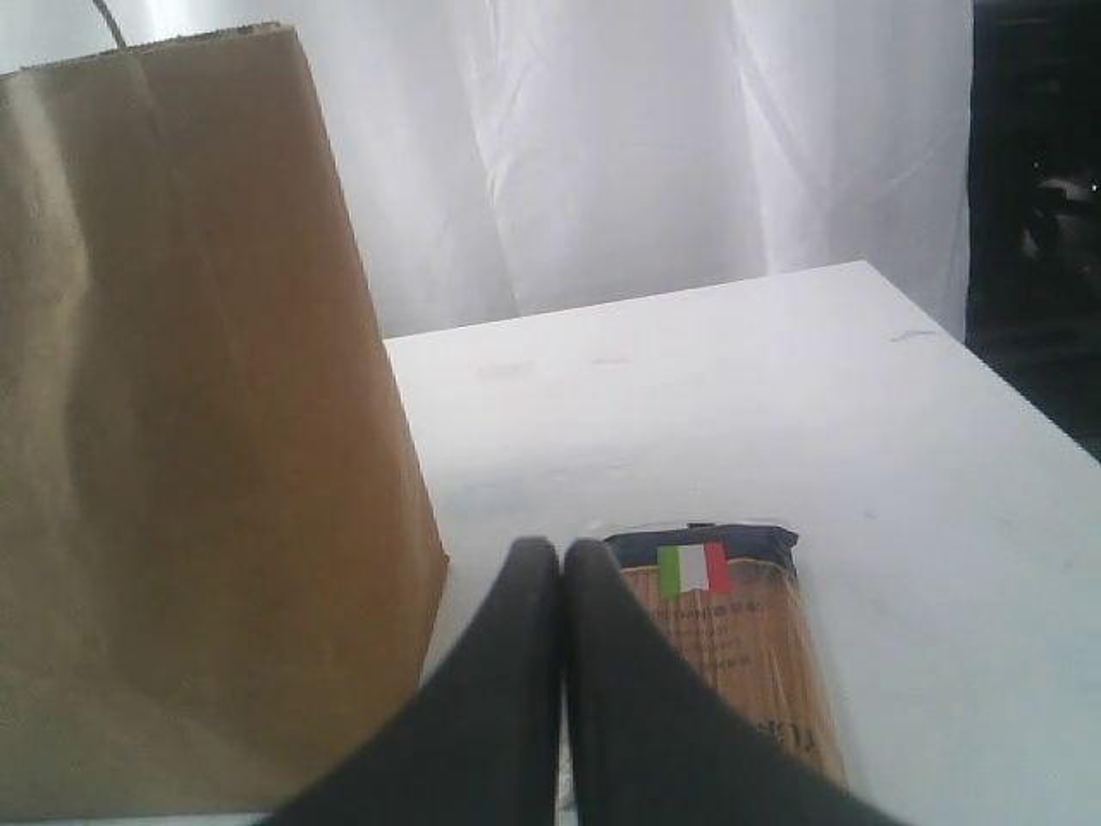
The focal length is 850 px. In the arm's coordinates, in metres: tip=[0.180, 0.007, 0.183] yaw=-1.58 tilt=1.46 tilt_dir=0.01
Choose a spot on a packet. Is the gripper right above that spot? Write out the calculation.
Packet: pixel (740, 639)
Spot straight below the gripper: below the image
Error right in the image ≈ 0.050 m
Error up in the image ≈ 0.159 m
Image right, in the arm's axes = (cos(yaw), sin(yaw)) = (cos(-1.58), sin(-1.58)) = (-0.009, -1.000)
Image up, in the arm's axes = (-sin(yaw), cos(yaw)) = (1.000, -0.009)
Move = error right × image right + error up × image up = 0.050 × (-0.009, -1.000) + 0.159 × (1.000, -0.009) = (0.159, -0.051) m
Target = tip + move = (0.180, 0.007) + (0.159, -0.051) = (0.339, -0.044) m
Length of the move = √(0.159² + (-0.051)²) = 0.167 m
Lined up (within 0.02 m)? 0.167 ≥ 0.02, so no
